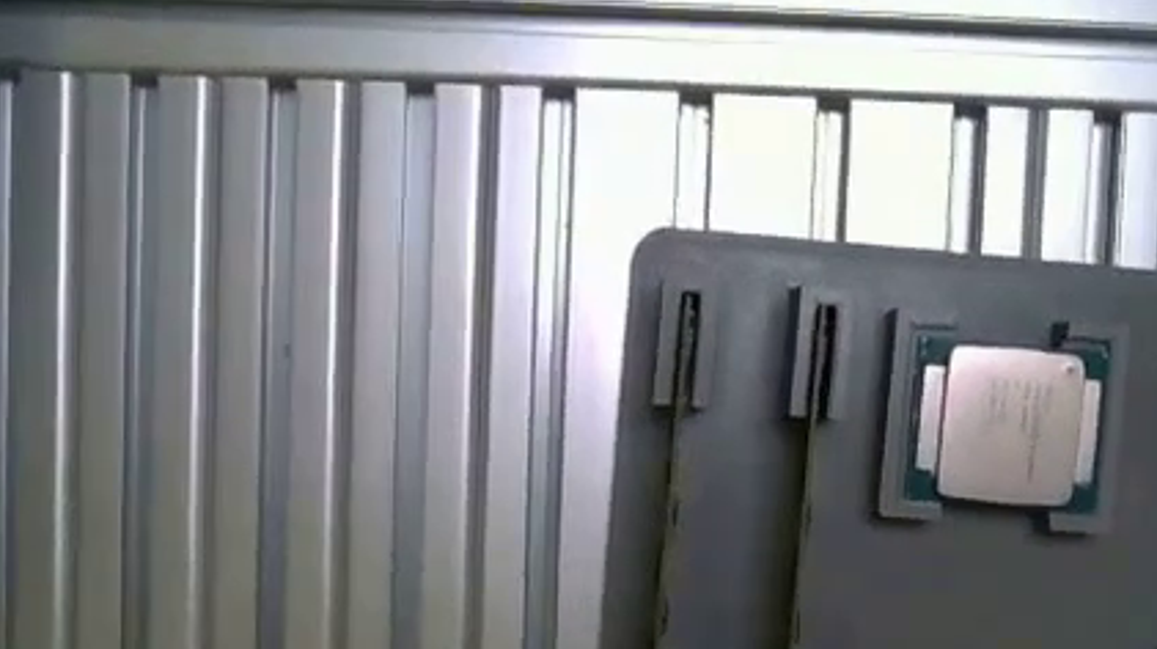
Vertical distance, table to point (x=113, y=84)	0 cm
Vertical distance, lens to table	31 cm
